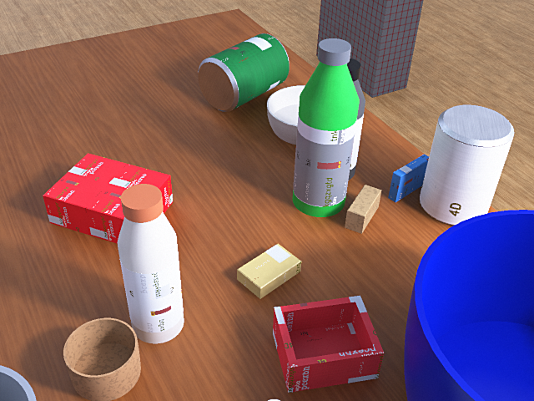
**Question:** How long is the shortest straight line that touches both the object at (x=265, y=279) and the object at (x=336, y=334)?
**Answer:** approximately 4.0 centimeters

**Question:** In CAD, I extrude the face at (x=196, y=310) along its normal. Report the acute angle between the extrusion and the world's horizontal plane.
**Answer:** approximately 90 deg

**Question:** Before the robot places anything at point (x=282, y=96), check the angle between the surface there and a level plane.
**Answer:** approximately 83 deg

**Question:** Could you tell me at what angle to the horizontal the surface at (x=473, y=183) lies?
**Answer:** approximately 90 deg

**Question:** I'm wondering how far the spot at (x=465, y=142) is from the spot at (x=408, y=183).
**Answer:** approximately 10.4 centimeters

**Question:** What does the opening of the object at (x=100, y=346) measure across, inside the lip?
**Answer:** approximately 5.4 centimeters

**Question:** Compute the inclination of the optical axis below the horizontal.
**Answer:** approximately 40 deg

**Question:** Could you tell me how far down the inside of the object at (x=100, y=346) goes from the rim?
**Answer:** approximately 3.0 centimeters

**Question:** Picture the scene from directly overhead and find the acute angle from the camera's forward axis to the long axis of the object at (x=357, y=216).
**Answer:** approximately 27 deg

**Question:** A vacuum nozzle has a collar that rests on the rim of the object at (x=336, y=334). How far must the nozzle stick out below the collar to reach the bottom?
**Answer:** approximately 2.8 centimeters

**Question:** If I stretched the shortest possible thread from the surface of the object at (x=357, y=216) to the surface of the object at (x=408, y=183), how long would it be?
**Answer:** approximately 2.0 centimeters

